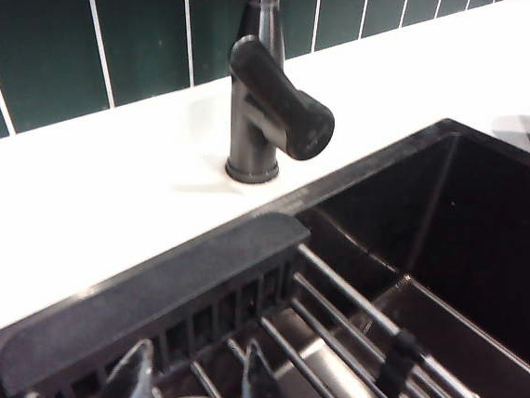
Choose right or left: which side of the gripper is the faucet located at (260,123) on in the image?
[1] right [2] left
1
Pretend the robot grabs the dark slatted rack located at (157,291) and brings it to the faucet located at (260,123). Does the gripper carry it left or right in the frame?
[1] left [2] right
2
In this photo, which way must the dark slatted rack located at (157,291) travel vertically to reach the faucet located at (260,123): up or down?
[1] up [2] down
1
